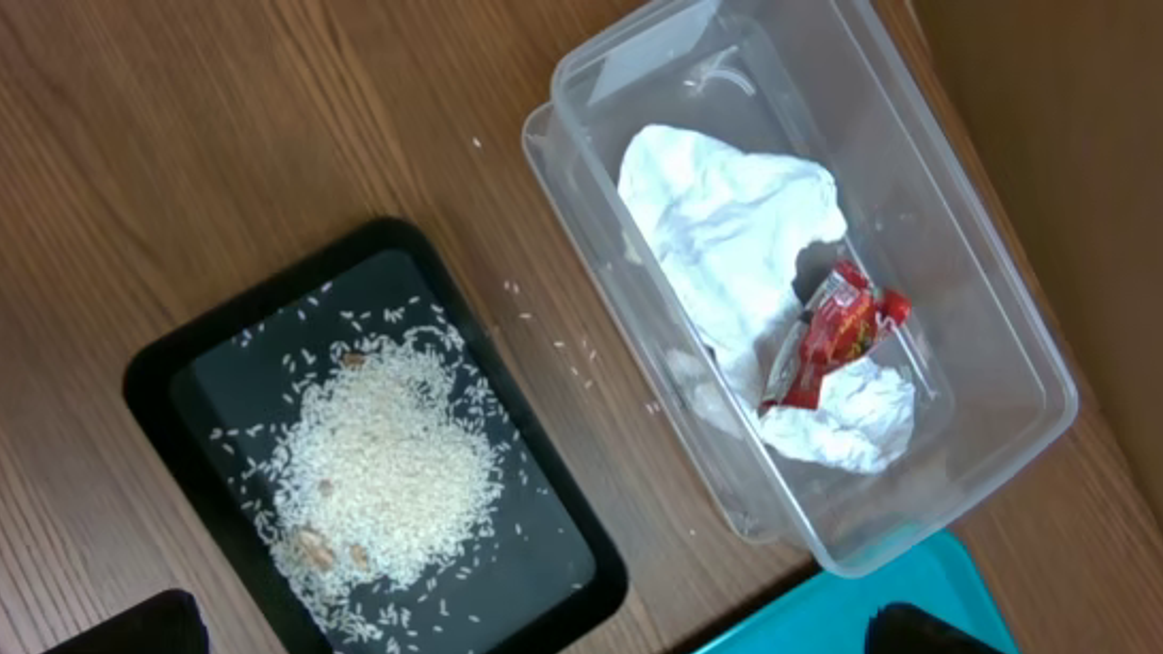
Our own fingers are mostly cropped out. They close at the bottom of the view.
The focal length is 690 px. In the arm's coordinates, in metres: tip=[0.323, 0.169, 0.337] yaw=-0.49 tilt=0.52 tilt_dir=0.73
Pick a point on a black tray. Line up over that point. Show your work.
Black tray: pixel (539, 589)
Where the gripper would land: (432, 458)
Offset right in the image ≈ 0.069 m
Offset up in the image ≈ -0.083 m
Image right, in the arm's axes = (cos(yaw), sin(yaw)) = (cos(-0.49), sin(-0.49)) = (0.882, -0.471)
Image up, in the arm's axes = (-sin(yaw), cos(yaw)) = (0.471, 0.882)
Move = offset right × image right + offset up × image up = 0.069 × (0.882, -0.471) + (-0.083) × (0.471, 0.882) = (0.022, -0.106) m
Target = tip + move = (0.323, 0.169) + (0.022, -0.106) = (0.345, 0.063) m
Distance to move = √(0.022² + (-0.106)²) = 0.108 m
Lined up before the move (within 0.02 m)? 0.108 ≥ 0.02, so no
